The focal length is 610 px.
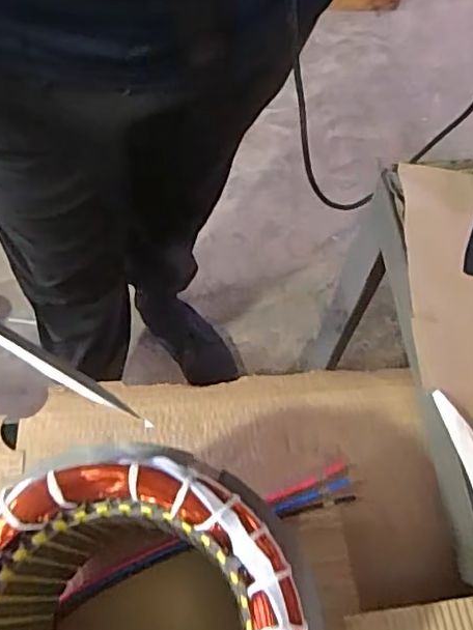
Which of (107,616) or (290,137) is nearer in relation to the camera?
(107,616)

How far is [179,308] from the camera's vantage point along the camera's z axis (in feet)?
3.988

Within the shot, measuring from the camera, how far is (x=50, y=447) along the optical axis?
1.294 ft

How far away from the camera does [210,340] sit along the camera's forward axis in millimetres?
1225

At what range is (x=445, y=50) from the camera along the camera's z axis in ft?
5.575

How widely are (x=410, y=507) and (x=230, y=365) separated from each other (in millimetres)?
865

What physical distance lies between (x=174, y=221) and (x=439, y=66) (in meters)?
1.228

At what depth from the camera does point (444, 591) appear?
0.353 metres

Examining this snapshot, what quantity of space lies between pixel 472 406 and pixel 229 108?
0.379 metres

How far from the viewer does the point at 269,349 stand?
1289 mm

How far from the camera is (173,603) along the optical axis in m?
0.368

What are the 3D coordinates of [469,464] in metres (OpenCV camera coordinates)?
(0.131, 0.085, 0.343)

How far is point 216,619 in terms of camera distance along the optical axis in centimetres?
35.8

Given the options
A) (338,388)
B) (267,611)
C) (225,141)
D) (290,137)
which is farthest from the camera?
(290,137)

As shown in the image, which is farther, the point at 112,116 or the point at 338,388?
the point at 112,116

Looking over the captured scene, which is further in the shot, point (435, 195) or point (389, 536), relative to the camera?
point (435, 195)

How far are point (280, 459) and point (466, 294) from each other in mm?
161

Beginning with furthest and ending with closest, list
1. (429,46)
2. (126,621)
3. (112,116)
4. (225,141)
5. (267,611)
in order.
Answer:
(429,46)
(225,141)
(112,116)
(126,621)
(267,611)

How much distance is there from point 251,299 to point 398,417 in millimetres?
942

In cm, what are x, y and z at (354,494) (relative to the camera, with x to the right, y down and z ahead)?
(7.5, 11.5, 38.7)

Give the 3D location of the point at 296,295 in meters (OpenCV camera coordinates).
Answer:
(0.131, -0.040, 1.347)

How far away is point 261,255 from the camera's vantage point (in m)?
1.379

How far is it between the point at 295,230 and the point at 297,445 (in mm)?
1040
